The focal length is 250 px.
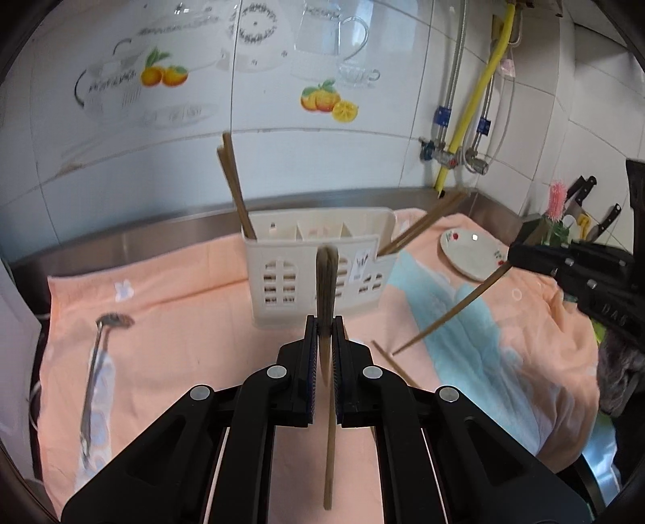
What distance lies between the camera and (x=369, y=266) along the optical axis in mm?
301

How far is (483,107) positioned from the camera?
0.396 metres

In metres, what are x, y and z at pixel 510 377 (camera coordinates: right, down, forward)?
(0.290, 0.183, 0.274)

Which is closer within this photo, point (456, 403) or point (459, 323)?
point (456, 403)

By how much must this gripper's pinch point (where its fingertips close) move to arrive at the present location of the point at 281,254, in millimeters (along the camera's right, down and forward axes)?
(-44, -41, 122)

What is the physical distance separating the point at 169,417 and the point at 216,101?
0.338 m

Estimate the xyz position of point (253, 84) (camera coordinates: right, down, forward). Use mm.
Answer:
(-95, -235, 260)

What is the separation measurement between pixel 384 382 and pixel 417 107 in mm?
480

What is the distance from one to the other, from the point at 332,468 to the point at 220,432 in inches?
8.13

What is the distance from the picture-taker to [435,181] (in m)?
0.528

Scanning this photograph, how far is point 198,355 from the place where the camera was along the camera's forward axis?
10.66 inches

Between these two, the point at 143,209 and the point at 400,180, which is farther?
the point at 400,180

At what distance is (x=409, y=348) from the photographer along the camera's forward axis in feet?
1.059

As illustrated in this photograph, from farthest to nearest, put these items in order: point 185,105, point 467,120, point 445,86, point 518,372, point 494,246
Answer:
point 494,246 > point 467,120 > point 445,86 > point 518,372 > point 185,105

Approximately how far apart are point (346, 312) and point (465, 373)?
0.658 ft

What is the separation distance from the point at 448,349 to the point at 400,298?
12.0 cm

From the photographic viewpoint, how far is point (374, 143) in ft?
1.314

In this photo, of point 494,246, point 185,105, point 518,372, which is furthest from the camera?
point 494,246

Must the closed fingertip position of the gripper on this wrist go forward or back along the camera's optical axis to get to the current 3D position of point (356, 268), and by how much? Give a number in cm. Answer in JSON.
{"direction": "forward", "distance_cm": 16.4}

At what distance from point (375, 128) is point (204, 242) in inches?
13.37

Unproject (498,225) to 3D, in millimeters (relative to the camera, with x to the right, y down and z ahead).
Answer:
(481, -96, 563)

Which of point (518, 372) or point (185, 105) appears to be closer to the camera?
point (185, 105)

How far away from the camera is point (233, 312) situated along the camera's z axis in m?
0.334

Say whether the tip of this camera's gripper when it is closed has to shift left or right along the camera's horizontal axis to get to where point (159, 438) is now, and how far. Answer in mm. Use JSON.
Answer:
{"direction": "left", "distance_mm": 45}

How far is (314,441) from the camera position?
0.693 ft

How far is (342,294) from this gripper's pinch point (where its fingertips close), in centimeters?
18.9

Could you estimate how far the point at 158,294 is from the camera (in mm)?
313
